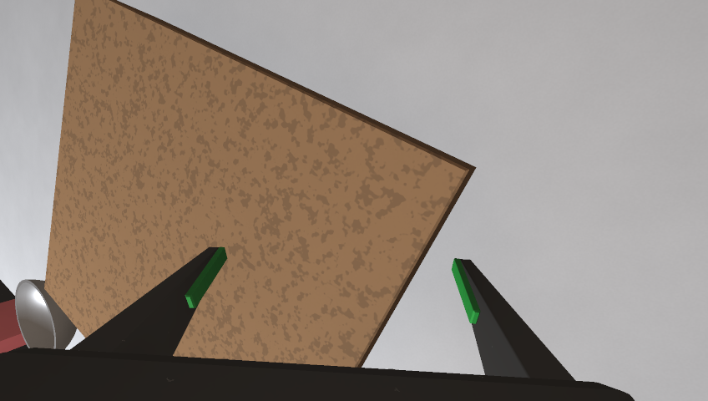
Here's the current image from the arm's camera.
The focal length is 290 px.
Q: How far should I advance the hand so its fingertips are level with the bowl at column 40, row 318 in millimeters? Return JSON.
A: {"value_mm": 92}
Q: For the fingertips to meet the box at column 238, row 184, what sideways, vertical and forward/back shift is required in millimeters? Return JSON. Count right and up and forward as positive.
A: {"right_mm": -43, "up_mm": 28, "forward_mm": 12}
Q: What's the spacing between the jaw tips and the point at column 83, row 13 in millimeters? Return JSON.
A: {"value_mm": 188}
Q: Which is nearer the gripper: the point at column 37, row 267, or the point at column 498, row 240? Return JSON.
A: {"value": "point at column 498, row 240"}
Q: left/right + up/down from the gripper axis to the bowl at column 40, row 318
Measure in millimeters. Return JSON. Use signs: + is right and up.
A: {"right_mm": -321, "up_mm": -172}
